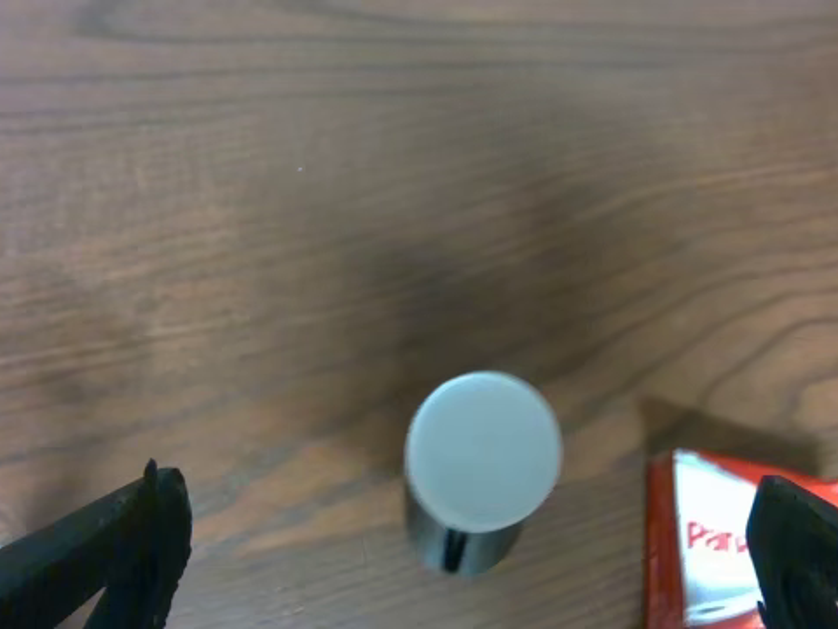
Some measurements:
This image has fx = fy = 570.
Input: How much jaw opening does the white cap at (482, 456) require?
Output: 1.2 inches.
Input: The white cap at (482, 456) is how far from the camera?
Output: 4.2 inches.
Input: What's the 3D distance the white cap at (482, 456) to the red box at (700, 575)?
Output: 4.4 inches.
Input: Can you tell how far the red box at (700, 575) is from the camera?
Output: 6.9 inches.
